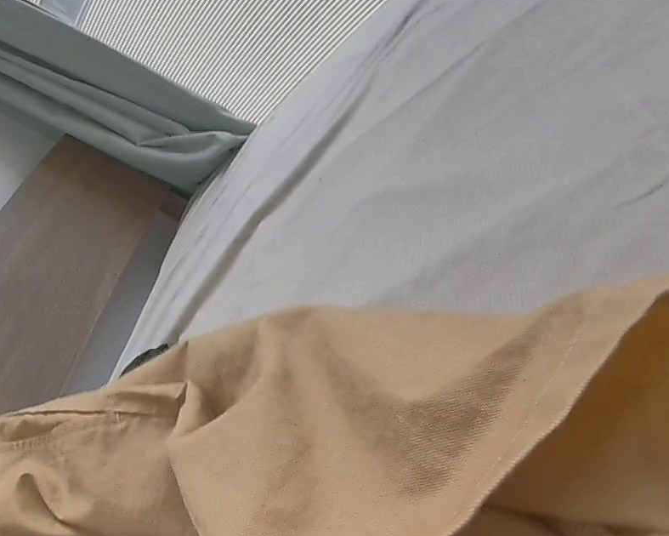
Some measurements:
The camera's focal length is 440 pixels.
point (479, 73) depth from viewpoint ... 40.1 cm.
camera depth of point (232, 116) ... 128.9 cm.
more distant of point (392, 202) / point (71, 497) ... Point (392, 202).
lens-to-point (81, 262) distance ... 112.2 cm.
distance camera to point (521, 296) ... 21.6 cm.
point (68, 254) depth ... 110.6 cm.
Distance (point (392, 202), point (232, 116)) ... 104.7 cm.
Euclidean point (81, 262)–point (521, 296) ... 119.9 cm.
